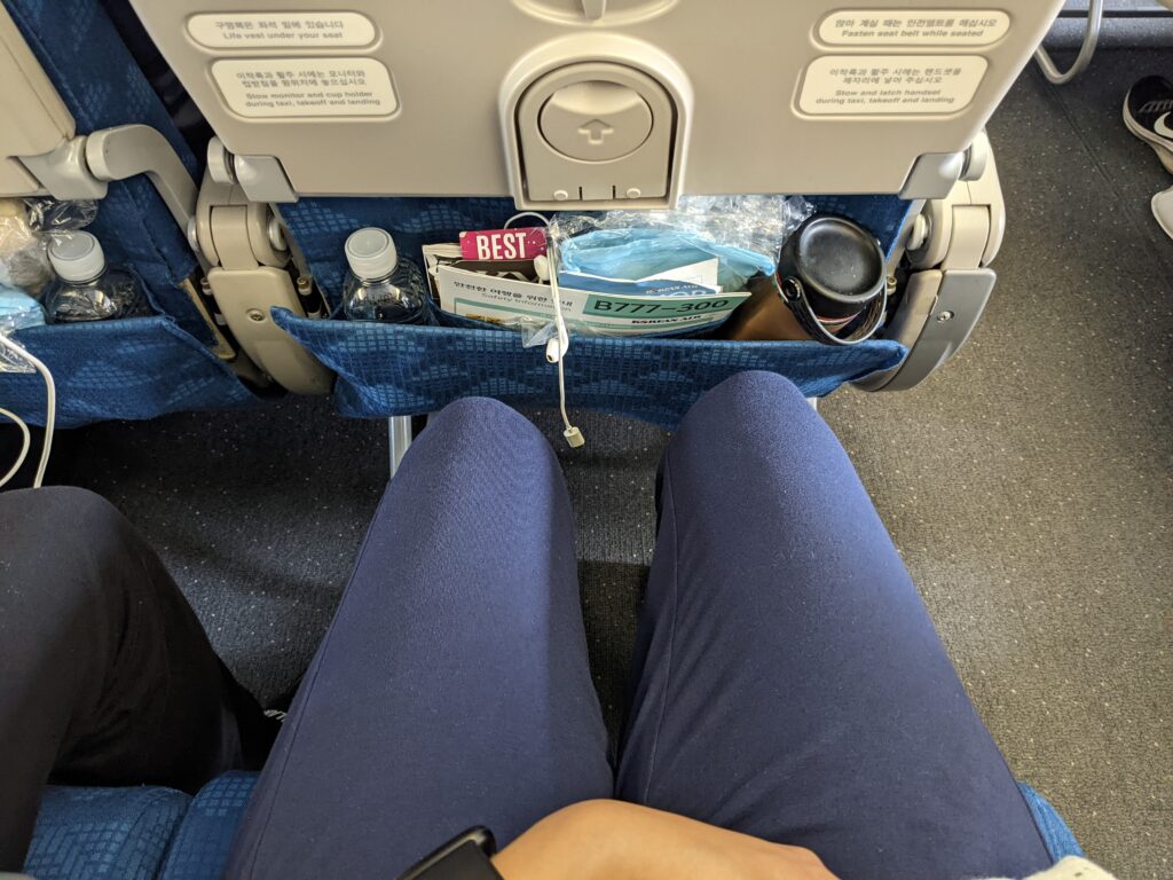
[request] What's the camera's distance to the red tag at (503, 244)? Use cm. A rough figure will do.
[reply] 68
